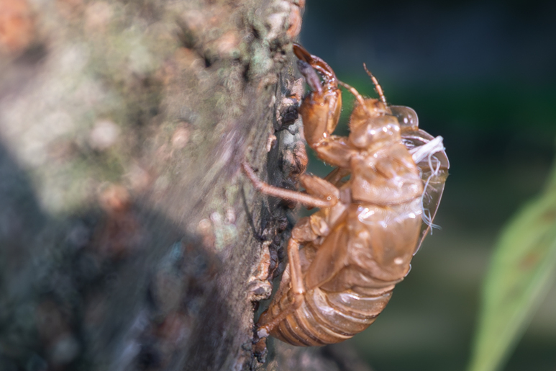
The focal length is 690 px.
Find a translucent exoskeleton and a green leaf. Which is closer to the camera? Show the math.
Translucent exoskeleton: at (353, 212), depth ≈ 7.1 cm
Green leaf: at (547, 227), depth ≈ 10.7 cm
Compare the depths: 7.1 < 10.7
Answer: translucent exoskeleton
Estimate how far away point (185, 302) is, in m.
0.050
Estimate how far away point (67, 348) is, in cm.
4.4
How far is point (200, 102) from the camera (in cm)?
5.0
